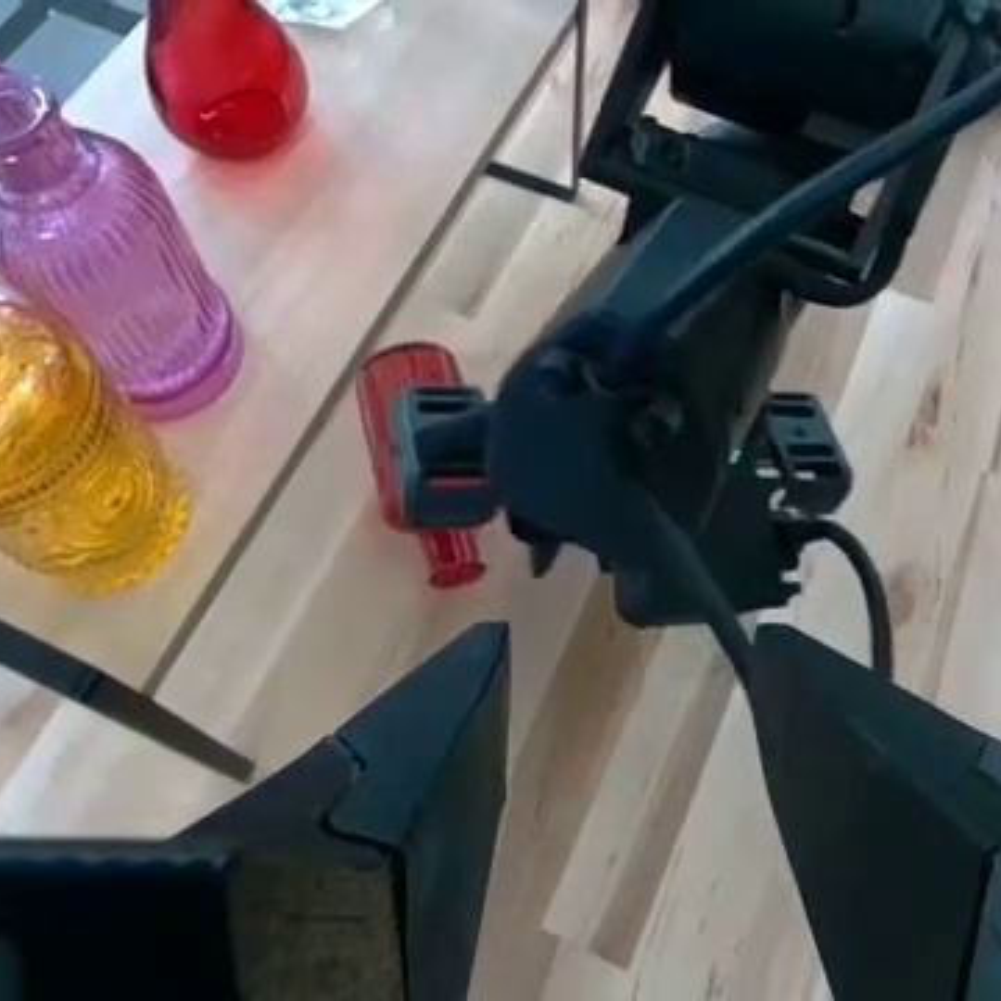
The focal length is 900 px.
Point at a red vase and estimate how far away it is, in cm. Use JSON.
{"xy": [226, 59], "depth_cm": 38.0}
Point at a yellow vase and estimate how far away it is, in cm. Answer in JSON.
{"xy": [4, 429], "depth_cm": 24.7}
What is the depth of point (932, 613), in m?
0.482
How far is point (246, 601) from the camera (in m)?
0.479
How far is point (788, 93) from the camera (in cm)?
21.6
